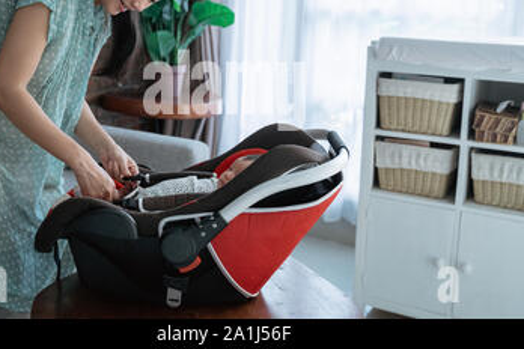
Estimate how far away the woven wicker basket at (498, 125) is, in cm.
201.0
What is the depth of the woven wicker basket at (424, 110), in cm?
210.7
